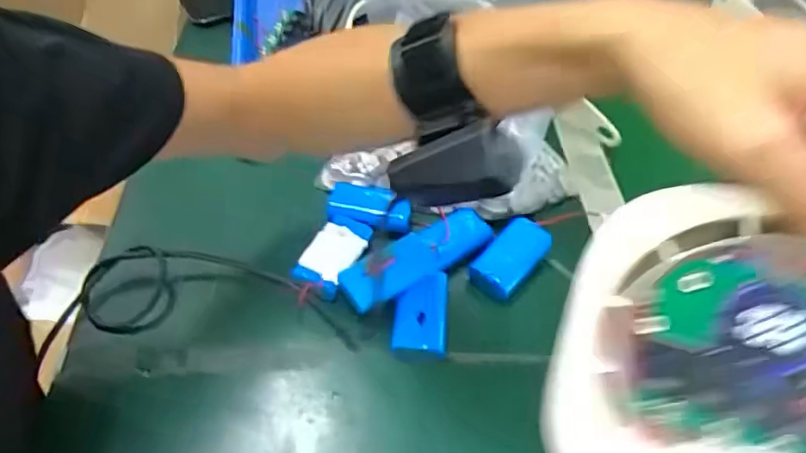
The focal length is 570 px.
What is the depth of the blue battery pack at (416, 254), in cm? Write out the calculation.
Endpoints: (345, 295), (484, 221)
Physical size ≈ 11.8 cm
Size in the image = √((484 - 345)² + (295 - 221)²) = 157 px
Depth = focal length · physical size / size in the image = 570 · 11.8 / 157 = 42.8 cm
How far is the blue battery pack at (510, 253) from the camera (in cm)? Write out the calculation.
Endpoints: (540, 226), (481, 290)
Physical size ≈ 6.9 cm
Size in the image = √((540 - 481)² + (290 - 226)²) = 87 px
Depth = focal length · physical size / size in the image = 570 · 6.9 / 87 = 45.2 cm
